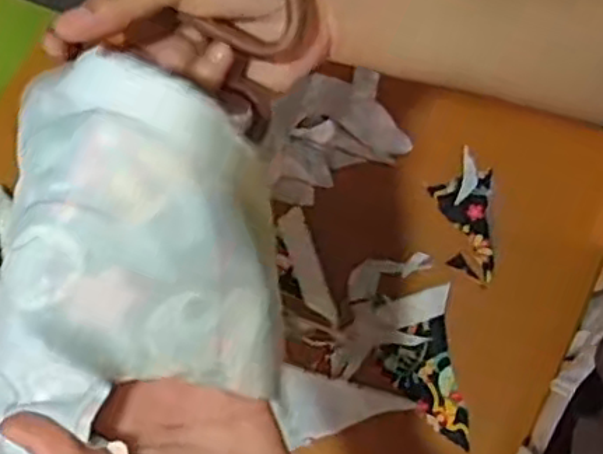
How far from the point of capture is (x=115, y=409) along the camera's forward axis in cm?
29.2

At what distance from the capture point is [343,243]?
611mm

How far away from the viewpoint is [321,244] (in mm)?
611

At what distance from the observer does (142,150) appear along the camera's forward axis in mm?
271

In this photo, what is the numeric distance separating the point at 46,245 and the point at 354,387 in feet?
1.170

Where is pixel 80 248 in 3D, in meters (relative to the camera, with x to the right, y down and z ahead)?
(-0.073, 0.007, 0.269)

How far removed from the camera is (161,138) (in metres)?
0.272

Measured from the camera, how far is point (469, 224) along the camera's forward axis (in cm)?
60.6

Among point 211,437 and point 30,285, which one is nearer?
point 30,285

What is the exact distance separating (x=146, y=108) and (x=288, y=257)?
1.137 ft

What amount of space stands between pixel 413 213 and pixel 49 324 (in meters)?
0.390

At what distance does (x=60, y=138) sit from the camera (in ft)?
0.910

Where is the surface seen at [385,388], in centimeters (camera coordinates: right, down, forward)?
(6.0, 11.6, 58.2)

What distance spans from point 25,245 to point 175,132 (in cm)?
6.2

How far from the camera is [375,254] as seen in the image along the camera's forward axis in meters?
0.609

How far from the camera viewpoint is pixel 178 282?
285 millimetres

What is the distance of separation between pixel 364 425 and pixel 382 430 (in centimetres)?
1.3

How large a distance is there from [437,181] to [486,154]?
0.042m

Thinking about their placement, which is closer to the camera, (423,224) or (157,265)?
(157,265)

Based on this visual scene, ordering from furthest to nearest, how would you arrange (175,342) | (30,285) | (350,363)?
(350,363) > (175,342) > (30,285)

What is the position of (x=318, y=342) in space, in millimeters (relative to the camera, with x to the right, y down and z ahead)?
(12, 84, 592)

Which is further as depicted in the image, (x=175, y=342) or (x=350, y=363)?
(x=350, y=363)

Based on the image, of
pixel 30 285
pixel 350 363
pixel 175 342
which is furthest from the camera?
pixel 350 363
